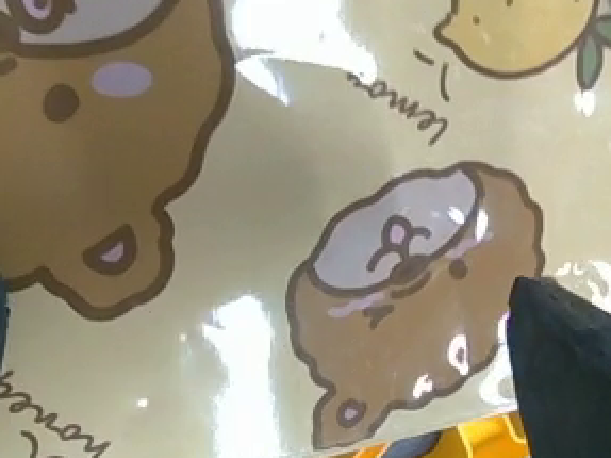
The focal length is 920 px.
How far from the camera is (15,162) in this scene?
5.64 inches

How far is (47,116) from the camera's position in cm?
14.2

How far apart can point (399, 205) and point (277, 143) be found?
29mm

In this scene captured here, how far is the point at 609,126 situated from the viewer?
18.7 centimetres

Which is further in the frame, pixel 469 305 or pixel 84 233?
pixel 469 305

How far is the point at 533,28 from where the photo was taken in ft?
0.556

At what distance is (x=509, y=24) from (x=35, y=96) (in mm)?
85

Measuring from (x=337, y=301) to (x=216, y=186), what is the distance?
0.037 meters

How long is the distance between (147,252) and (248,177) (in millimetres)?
21

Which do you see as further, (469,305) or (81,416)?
(469,305)

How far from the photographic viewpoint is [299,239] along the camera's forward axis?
16.9 centimetres

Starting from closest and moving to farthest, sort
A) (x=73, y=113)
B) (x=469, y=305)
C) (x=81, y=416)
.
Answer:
(x=73, y=113)
(x=81, y=416)
(x=469, y=305)

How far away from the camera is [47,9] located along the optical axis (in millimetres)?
136

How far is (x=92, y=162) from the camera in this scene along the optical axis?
149 mm

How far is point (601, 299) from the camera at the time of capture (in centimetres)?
20.6

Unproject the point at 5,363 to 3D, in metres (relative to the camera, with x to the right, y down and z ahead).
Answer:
(-0.051, 0.023, 0.155)

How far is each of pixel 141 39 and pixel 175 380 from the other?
6.4 centimetres

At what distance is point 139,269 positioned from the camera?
15.9cm

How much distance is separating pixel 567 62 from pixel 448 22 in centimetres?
2.8

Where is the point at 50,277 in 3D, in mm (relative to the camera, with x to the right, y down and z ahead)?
(-43, 8, 153)

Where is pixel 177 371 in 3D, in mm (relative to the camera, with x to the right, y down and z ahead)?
(-24, 26, 171)

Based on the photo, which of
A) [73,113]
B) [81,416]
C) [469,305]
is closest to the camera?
[73,113]
